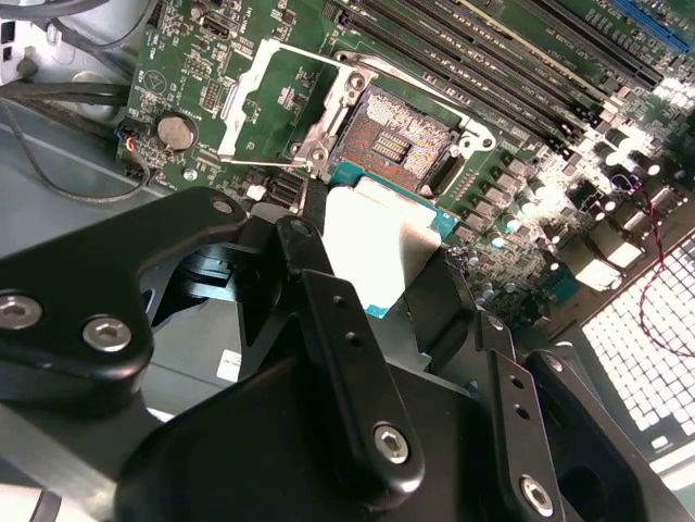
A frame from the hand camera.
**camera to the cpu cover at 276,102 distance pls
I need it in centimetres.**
23.7

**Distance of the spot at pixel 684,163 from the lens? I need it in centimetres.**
24.5

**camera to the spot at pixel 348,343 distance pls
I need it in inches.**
3.1

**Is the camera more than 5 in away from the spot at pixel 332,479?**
no

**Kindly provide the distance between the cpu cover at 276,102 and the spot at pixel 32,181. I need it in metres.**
0.135

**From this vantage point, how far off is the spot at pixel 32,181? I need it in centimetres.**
22.3

